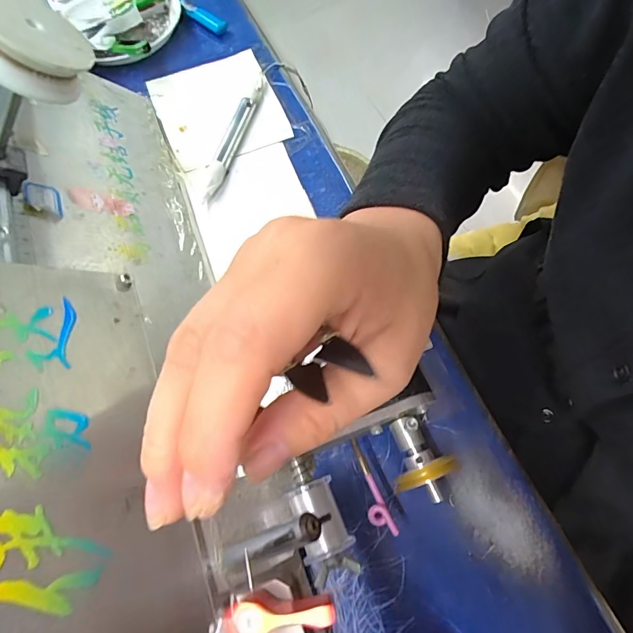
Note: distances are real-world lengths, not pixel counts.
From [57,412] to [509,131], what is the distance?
0.295 meters

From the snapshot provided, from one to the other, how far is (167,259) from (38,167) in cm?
9.5

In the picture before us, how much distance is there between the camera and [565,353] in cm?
26.4

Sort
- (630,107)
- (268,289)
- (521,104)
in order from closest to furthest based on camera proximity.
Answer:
(268,289) < (630,107) < (521,104)

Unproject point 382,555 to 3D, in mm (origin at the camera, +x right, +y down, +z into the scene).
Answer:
(39, 141, 243)

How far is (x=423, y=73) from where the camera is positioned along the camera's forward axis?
243.0 centimetres

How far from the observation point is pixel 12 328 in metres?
0.163

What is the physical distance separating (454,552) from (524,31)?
309mm

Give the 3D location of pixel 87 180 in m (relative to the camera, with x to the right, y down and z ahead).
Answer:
(-0.160, -0.095, 0.289)

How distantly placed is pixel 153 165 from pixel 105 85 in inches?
3.45

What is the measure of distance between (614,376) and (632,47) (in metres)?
0.168

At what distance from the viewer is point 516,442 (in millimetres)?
365

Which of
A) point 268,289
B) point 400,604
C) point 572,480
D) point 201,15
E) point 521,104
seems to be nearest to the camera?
point 268,289

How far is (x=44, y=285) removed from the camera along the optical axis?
0.182 meters

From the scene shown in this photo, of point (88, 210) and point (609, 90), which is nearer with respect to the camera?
point (609, 90)

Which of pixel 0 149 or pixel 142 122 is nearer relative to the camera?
pixel 0 149

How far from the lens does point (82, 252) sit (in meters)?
0.252

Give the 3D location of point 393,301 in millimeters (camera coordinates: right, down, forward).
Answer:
(25, -5, 136)

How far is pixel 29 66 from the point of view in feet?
0.580

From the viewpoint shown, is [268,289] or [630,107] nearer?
[268,289]

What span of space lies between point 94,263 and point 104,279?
0.195 feet

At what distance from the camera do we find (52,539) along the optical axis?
13.6cm

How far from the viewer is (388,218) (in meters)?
0.194
